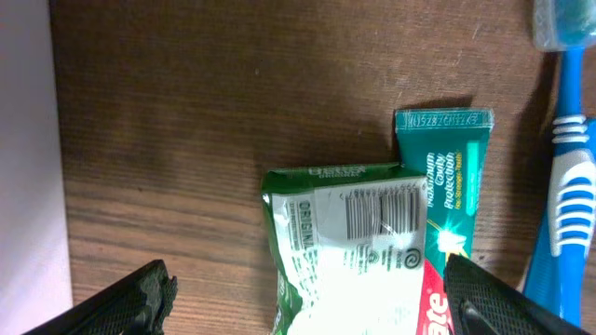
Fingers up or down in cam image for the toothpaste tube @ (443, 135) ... up
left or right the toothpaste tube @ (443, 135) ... right
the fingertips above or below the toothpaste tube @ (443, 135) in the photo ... below
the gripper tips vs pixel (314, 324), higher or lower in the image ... higher
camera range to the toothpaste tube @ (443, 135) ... 11.7 cm
